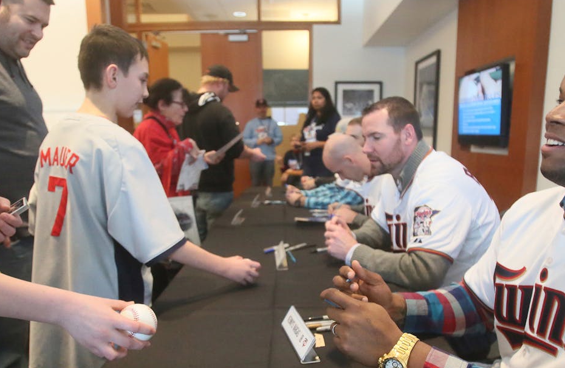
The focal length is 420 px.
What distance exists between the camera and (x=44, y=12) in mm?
1677

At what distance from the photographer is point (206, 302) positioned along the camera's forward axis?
3.95ft

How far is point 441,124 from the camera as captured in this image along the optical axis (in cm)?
452

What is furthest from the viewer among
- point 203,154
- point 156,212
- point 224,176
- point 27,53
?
point 224,176

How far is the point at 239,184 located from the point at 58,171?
213 inches

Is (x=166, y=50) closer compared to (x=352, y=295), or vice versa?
(x=352, y=295)

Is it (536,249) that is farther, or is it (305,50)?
(305,50)

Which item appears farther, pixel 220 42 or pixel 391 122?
pixel 220 42

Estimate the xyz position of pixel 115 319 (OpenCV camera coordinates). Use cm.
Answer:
(-27, 22, 67)

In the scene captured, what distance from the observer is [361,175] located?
2763mm

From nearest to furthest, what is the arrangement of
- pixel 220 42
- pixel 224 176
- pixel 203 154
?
pixel 203 154, pixel 224 176, pixel 220 42

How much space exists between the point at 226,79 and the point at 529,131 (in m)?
2.27

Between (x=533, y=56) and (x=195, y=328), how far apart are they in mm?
2575

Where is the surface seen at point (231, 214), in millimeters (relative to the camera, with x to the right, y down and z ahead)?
(-336, 205, 2777)

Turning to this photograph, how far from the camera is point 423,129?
5221 millimetres

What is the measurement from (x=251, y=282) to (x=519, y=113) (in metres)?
2.28

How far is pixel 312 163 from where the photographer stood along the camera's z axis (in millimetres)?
4793

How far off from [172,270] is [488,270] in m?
1.59

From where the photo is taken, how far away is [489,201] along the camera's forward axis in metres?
1.57

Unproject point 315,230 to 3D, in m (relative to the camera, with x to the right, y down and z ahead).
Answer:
(0.18, 0.25, 2.22)

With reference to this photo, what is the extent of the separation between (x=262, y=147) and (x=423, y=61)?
2327 millimetres

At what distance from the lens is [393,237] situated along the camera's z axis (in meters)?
1.91

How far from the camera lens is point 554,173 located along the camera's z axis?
0.84m
